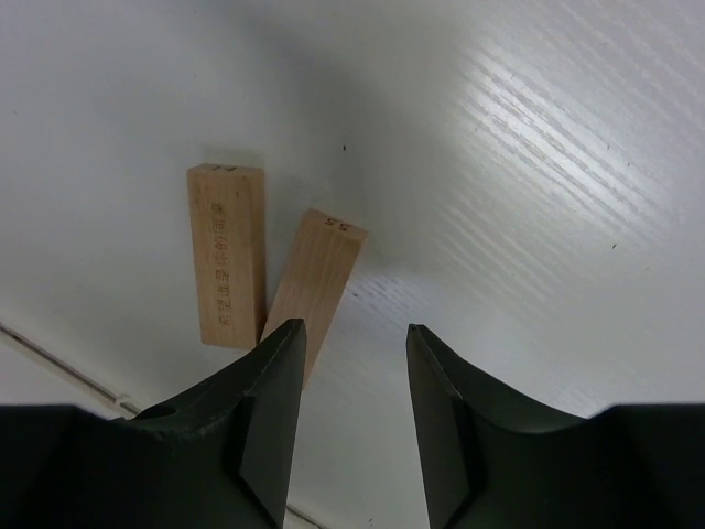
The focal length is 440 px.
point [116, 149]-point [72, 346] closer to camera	point [116, 149]
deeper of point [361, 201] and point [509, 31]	point [361, 201]
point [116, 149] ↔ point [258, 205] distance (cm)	6.3
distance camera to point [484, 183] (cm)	15.7
